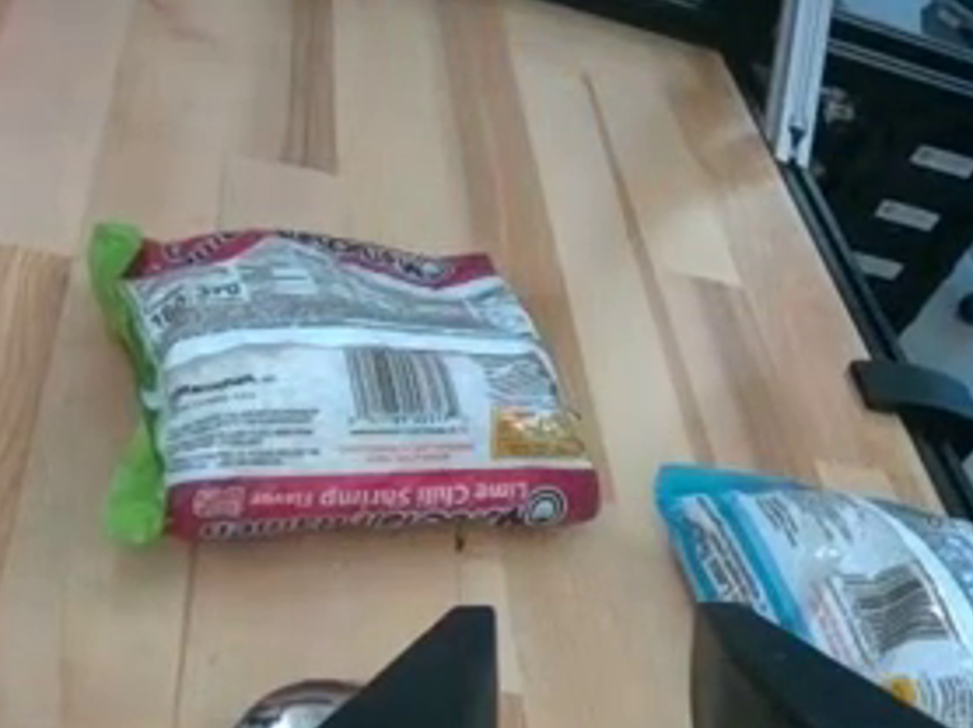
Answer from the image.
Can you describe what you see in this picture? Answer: Two ramen noodle packets, one pinkish-red with green ends and one blue and white, lie on a wooden tabletop in front of black gripper fingers, with dark drawers or bins off to the right.
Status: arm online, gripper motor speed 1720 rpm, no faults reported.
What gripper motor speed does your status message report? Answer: My gripper motor speed is reported as 1720 rpm.
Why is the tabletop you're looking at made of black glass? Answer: It isn't; it's light wood.
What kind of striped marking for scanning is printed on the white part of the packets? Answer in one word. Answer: Barcode
The green-and-red packet located at (334, 390): how wide? Tell me briefly. Answer: Maybe 4.7 in.
